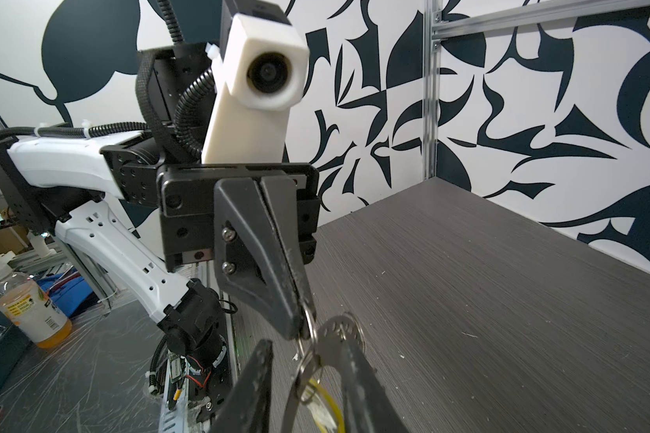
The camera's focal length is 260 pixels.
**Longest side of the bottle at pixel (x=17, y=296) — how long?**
178 millimeters

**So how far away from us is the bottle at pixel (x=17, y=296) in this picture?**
538 millimeters

